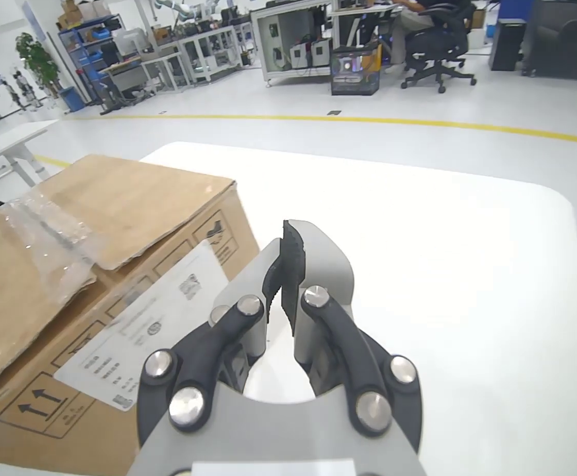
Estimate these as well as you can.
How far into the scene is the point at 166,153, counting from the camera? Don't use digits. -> seventy-five centimetres
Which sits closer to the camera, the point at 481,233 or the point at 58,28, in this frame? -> the point at 481,233
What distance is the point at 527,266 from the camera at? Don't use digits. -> twenty-eight centimetres
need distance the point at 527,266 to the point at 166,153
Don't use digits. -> eighty-seven centimetres
